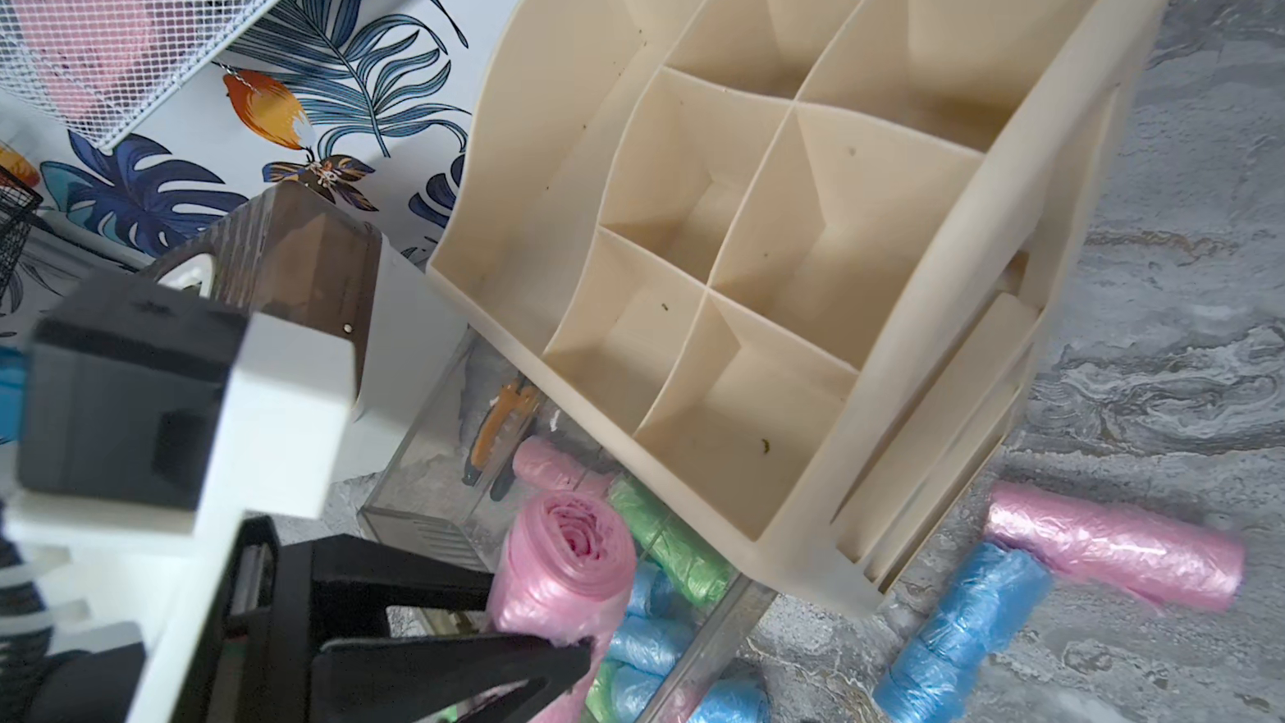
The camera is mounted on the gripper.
- Can I get the width of the pink roll at pixel 1170,561? Use a full sentence.
- The real width of the pink roll at pixel 1170,561 is roughly 3.9 cm.
- Tell me how far into the scene the pink roll at pixel 1170,561 sits, measured from the camera. Use a full sentence.
- In camera coordinates, the pink roll at pixel 1170,561 has a depth of 27.5 cm.
- How much distance separates the camera from the green roll at pixel 699,571? Use a full sentence.
- The camera depth at the green roll at pixel 699,571 is 39.0 cm.
- camera to the beige organizer distance pls
Tell me briefly.
- The beige organizer is at a depth of 15.8 cm.
